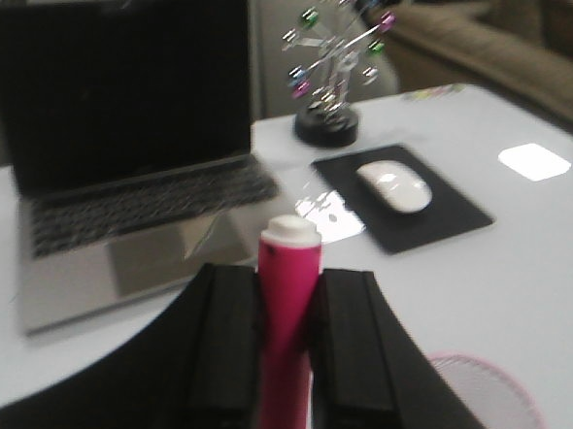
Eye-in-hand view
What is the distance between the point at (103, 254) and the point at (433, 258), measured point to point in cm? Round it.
About 36 cm
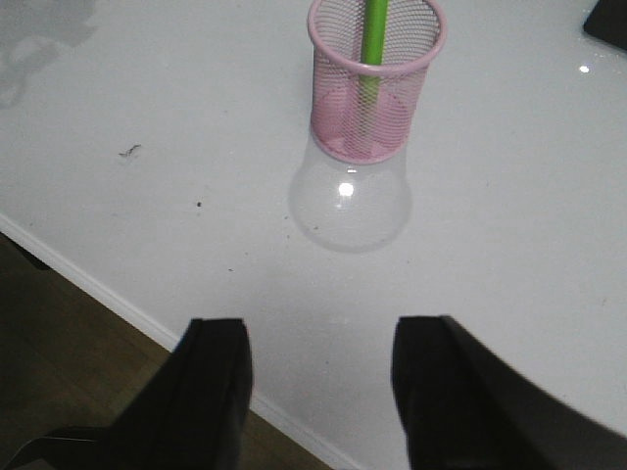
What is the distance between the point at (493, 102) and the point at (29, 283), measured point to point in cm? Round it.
About 106 cm
